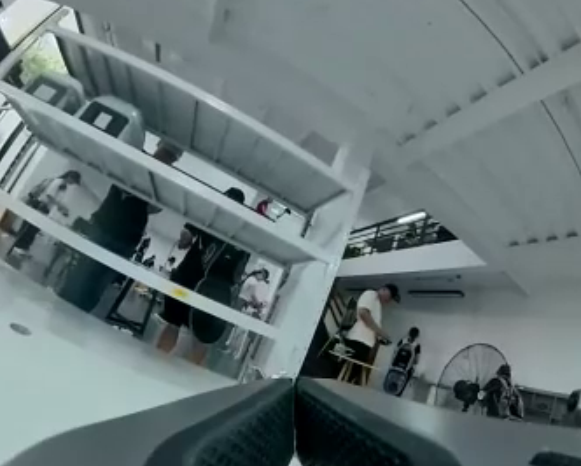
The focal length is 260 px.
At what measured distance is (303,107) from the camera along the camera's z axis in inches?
86.00

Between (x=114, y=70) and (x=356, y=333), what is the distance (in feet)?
10.507

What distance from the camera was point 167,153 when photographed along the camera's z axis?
182.2 cm

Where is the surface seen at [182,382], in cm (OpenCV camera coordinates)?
(-51.8, 71.0, 110.4)

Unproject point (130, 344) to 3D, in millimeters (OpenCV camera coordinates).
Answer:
(-895, 608, 1272)

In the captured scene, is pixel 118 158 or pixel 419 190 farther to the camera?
pixel 419 190

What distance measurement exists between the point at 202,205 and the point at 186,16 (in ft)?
5.593

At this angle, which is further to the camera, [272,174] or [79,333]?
[272,174]

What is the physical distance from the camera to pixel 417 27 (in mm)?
1445

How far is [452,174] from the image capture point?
8.136ft

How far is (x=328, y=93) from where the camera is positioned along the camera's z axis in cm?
224.3

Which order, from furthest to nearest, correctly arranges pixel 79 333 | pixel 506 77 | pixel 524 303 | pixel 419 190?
pixel 524 303
pixel 419 190
pixel 506 77
pixel 79 333

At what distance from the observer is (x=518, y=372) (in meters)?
2.980

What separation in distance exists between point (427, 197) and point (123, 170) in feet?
8.680

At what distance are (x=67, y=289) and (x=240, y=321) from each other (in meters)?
1.294

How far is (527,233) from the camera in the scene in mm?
2647

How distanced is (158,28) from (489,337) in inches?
236.78

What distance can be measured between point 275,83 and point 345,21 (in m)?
0.742

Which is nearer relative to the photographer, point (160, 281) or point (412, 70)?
point (160, 281)

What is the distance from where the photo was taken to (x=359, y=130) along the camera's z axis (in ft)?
7.540

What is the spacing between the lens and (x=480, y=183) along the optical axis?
7.843ft

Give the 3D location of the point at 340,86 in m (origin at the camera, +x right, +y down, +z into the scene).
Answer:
(0.429, -1.279, 2.151)

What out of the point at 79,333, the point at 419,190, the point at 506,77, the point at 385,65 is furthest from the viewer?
the point at 419,190
